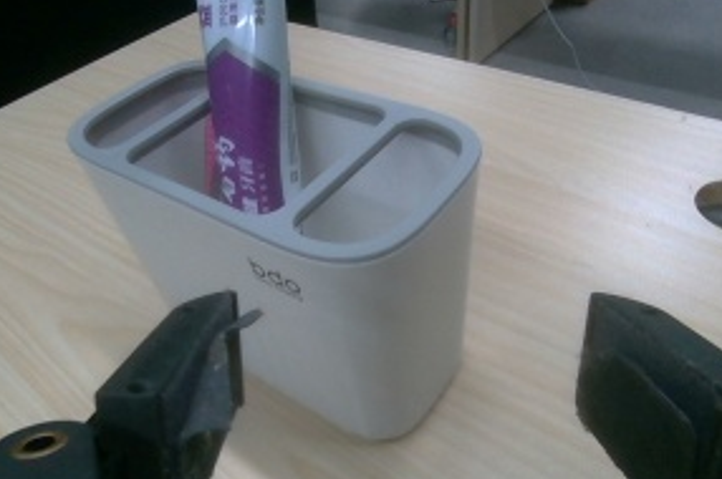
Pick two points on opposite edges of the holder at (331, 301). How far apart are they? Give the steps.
Real size ≈ 14.4 cm
Opposite edges: (99, 195), (465, 292)
Apparent size = √((465 − 99)² + (292 − 195)²) = 379 px
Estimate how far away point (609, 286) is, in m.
0.278
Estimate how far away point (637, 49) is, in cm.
183.1
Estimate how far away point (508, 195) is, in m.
0.335
